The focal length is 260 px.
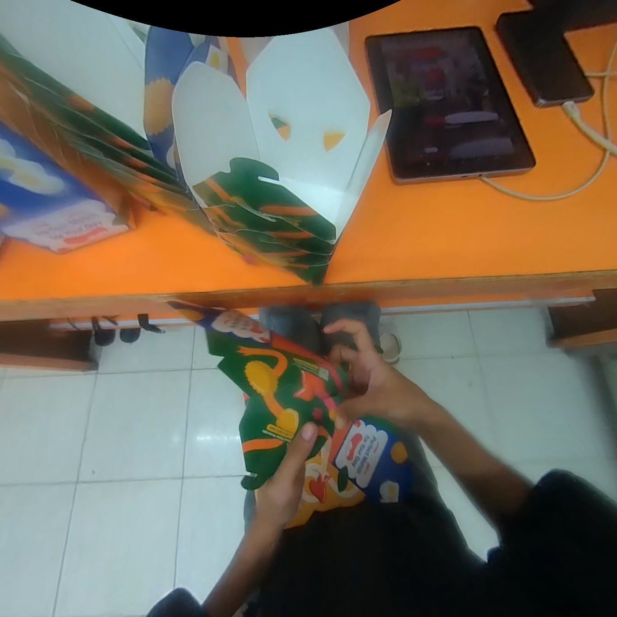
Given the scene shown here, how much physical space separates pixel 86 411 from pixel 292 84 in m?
1.331

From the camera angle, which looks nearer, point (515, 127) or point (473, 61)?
point (515, 127)

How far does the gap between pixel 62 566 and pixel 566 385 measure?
189.7cm

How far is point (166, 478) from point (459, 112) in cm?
131.6

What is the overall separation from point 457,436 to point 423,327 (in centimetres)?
89.0

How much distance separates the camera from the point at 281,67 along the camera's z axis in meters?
0.189

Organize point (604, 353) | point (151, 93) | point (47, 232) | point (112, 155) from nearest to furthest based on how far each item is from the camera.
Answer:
point (151, 93) → point (112, 155) → point (47, 232) → point (604, 353)

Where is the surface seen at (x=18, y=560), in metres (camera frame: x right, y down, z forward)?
(-0.983, 0.853, 0.893)

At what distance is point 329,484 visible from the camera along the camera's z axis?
0.408 m

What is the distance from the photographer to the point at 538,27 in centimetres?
39.1

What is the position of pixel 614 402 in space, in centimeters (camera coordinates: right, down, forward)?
(112.5, 34.4, 96.7)

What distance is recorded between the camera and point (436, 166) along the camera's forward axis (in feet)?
1.019

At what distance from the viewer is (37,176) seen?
20.9 cm

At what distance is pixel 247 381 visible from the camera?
219mm

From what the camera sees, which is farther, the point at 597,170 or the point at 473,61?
the point at 473,61

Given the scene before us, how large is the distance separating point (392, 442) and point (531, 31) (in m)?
0.672

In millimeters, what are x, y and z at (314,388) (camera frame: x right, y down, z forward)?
(5, 76, 253)

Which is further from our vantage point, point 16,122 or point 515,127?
point 515,127

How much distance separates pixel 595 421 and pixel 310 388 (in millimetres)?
1266

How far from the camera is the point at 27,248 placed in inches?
11.38

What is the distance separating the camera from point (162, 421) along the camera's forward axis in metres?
1.049

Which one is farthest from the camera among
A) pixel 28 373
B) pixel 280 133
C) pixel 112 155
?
pixel 28 373

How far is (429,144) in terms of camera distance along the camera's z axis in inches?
12.38
